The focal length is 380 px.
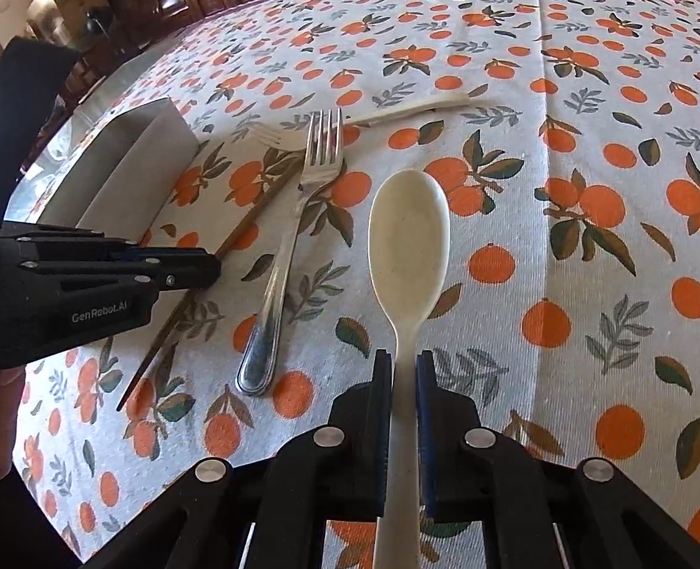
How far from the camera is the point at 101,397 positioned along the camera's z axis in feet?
0.652

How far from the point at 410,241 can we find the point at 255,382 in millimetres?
94

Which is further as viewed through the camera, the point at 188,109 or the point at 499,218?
the point at 188,109

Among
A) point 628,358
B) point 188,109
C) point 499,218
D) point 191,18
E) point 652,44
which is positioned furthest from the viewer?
point 191,18

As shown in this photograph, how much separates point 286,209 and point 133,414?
0.152 m

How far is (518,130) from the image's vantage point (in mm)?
198

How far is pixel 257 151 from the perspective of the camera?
26.7 centimetres

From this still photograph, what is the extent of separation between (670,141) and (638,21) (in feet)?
0.735

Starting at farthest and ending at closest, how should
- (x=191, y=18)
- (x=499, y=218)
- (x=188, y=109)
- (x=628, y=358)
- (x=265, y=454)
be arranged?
(x=191, y=18)
(x=188, y=109)
(x=499, y=218)
(x=265, y=454)
(x=628, y=358)

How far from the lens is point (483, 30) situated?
0.279 meters

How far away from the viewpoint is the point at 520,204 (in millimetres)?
172

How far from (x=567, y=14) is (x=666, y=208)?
0.903 ft

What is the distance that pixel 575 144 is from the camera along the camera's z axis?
180mm

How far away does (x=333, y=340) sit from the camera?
16.7cm

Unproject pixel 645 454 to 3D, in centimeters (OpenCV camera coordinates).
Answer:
(10.6, 6.5, 9.8)

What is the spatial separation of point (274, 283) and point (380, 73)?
20.1 cm

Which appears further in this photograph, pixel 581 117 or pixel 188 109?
pixel 188 109

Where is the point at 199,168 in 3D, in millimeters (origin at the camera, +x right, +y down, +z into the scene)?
(-126, -93, 285)

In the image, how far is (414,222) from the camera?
0.144 metres

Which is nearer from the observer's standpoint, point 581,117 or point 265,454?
point 265,454

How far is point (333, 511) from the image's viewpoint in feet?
0.223

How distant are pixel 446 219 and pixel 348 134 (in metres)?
0.130

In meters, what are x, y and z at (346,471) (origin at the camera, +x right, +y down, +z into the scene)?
(-0.002, 0.040, 0.074)
